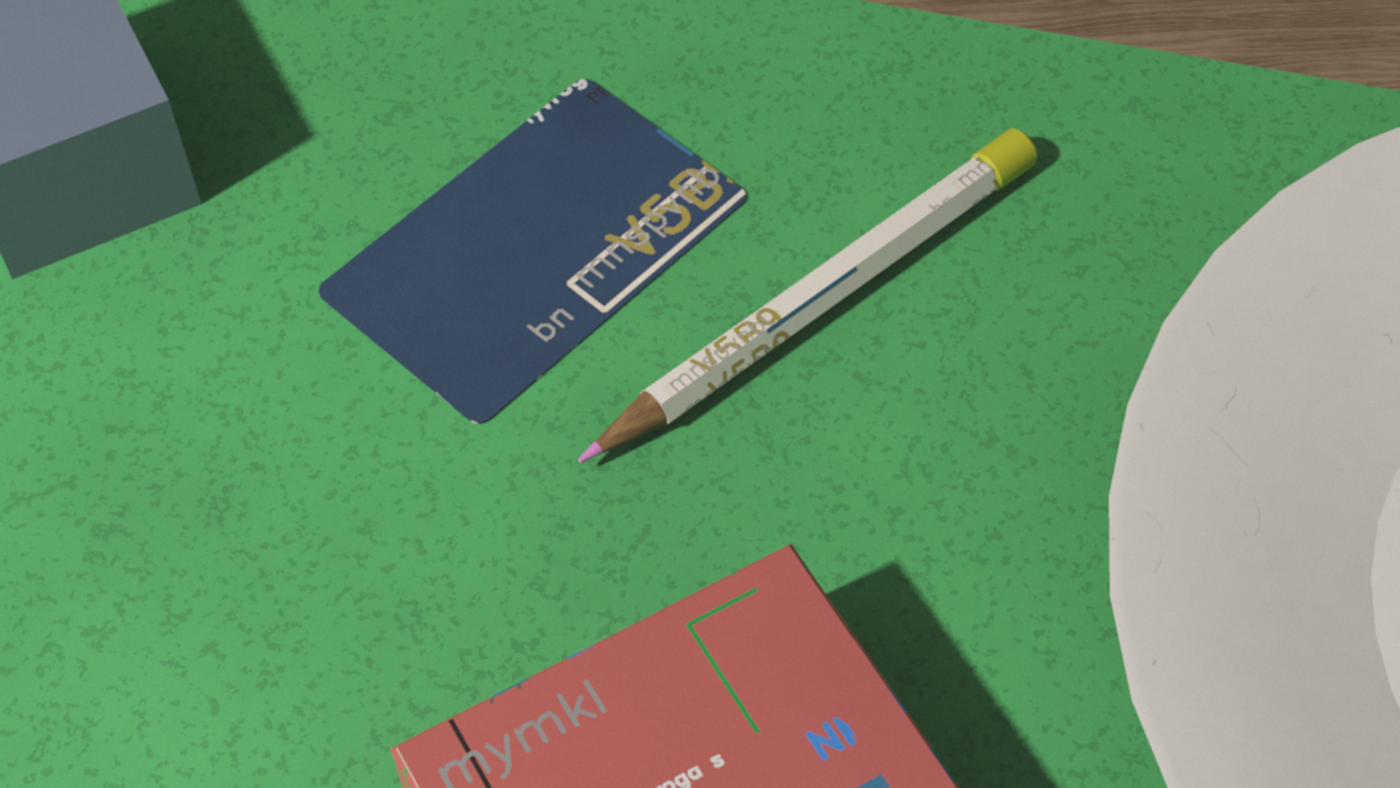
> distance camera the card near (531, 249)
About 53.1 cm.
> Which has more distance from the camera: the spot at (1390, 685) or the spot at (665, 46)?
It would be the spot at (665, 46).
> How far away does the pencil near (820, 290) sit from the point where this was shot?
Estimated at 51.2 cm.
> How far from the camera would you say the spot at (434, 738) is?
43.4 cm, roughly.
